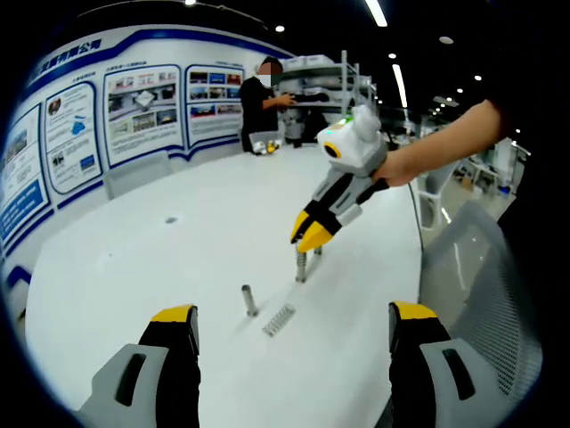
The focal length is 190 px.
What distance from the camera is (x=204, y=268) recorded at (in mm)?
318

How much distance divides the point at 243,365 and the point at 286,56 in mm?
4209

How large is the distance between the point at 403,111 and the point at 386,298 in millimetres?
5364

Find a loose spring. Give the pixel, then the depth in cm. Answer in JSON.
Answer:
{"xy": [280, 319], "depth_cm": 23.2}

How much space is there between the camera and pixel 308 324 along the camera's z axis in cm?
22.9

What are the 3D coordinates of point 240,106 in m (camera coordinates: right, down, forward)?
(-0.739, -1.696, 2.430)

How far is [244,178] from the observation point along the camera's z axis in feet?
2.560

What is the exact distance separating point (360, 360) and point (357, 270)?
169 millimetres

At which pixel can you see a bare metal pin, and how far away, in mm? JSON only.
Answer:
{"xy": [250, 300], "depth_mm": 222}

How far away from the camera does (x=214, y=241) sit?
0.393 metres

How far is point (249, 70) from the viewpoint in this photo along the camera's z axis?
2.249m

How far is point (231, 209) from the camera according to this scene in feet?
1.735

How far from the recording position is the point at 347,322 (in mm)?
228

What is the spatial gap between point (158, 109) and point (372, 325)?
2444 millimetres

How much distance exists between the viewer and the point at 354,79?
2.197 metres

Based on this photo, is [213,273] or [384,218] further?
[384,218]

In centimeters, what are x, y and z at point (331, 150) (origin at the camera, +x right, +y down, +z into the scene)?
(5.3, -8.6, 22.2)

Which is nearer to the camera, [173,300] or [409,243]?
[173,300]

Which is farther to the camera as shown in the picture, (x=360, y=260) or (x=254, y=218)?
(x=254, y=218)
